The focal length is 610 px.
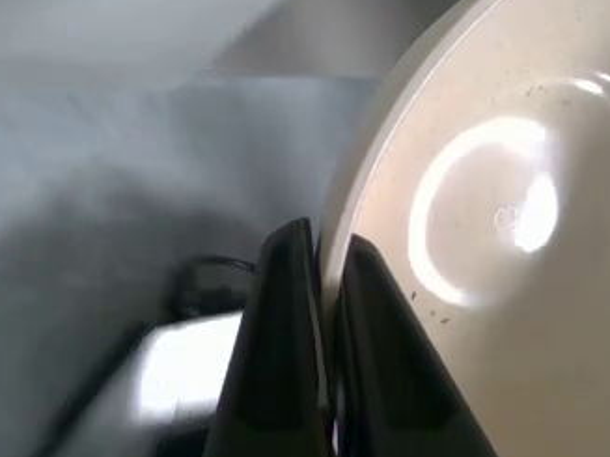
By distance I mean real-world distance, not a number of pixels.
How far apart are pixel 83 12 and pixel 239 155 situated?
14.60 inches

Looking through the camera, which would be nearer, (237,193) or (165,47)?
(165,47)

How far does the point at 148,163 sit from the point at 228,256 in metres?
0.16

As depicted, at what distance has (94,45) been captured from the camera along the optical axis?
1.739 feet

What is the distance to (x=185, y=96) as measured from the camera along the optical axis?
2.534ft

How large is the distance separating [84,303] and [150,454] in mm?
260

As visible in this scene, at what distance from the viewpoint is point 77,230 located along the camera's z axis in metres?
0.71

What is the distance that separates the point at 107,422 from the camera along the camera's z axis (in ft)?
1.65

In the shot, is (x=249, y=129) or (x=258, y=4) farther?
(x=249, y=129)

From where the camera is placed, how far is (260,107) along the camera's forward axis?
822mm

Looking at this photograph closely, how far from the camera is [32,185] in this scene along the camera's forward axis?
68.9 centimetres

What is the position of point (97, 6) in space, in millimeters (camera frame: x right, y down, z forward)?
(-150, -160, 444)

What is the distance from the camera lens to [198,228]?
78.6cm

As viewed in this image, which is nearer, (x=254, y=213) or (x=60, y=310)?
(x=60, y=310)

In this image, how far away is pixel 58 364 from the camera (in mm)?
708

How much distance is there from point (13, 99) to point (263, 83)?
0.31 metres

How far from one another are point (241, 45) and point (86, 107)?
8.17 inches

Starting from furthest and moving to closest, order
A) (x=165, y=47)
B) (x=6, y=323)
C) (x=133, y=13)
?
(x=6, y=323) → (x=165, y=47) → (x=133, y=13)

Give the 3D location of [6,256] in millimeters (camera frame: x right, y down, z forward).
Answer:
(-341, 32, 676)

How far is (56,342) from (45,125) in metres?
0.25

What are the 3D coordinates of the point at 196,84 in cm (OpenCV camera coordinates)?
(-13.8, -18.0, 77.8)

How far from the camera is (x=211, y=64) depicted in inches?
25.78

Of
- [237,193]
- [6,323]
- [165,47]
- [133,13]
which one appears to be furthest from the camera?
[237,193]
